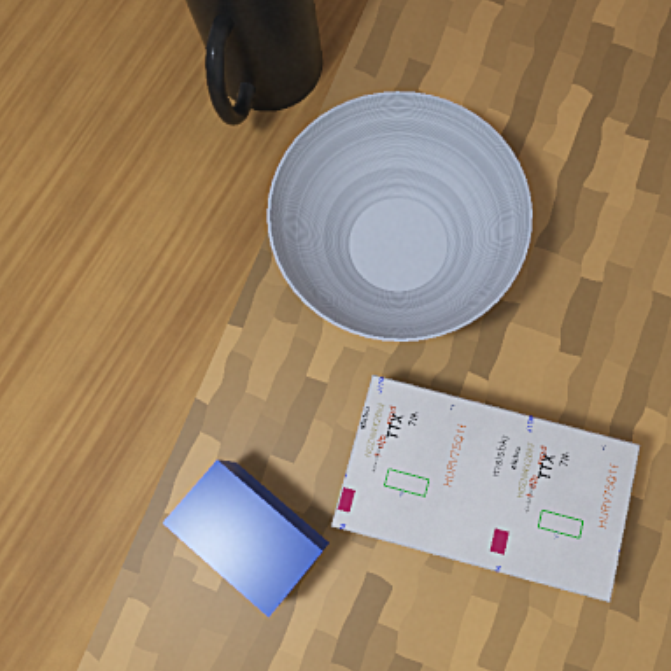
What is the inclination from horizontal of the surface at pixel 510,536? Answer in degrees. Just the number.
0
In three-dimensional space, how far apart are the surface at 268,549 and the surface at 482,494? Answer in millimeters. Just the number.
113
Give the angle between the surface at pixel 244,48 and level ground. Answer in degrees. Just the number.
90
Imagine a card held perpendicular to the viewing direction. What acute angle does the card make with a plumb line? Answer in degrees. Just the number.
77
